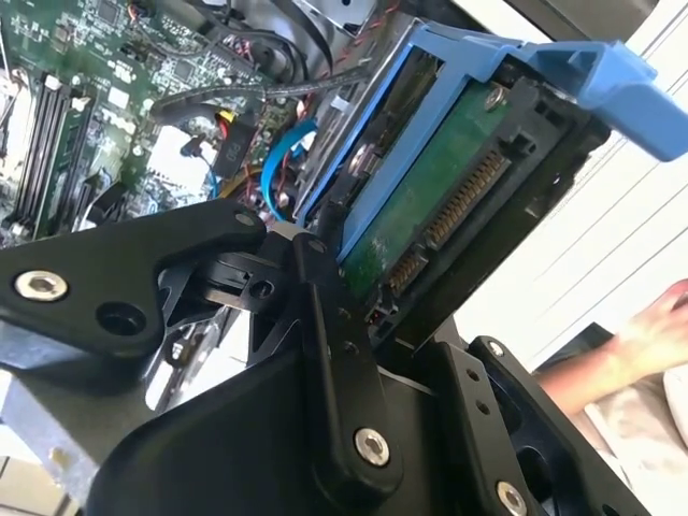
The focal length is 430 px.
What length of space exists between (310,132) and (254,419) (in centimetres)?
21.7

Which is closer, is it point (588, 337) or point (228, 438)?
point (228, 438)

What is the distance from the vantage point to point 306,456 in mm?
67

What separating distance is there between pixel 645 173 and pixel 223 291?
0.400 metres

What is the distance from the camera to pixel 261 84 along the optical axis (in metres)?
0.319

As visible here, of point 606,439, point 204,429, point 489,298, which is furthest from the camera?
point 606,439

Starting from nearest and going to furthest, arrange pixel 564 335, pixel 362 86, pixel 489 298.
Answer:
pixel 362 86 → pixel 489 298 → pixel 564 335

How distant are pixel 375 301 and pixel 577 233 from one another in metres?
0.365

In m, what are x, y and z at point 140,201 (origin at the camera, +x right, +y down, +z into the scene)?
(-0.178, -0.048, 0.372)

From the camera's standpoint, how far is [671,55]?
12.42 inches

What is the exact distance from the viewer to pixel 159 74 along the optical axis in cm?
31.7

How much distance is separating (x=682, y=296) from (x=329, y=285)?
66.0cm

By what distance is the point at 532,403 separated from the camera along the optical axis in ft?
0.332

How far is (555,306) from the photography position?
45.3cm

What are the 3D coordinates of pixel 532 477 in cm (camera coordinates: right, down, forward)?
(4.3, 5.0, 9.5)

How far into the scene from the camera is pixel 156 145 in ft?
1.118

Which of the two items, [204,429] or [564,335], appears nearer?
[204,429]

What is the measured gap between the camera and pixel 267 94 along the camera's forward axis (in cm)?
21.3

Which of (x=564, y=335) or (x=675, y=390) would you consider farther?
(x=675, y=390)

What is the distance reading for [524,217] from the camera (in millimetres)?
91

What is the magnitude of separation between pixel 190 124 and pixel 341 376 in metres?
0.312

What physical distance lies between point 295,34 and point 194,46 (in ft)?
0.242

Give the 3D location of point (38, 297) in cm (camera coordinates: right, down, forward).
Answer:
(-4.5, 0.6, 6.3)
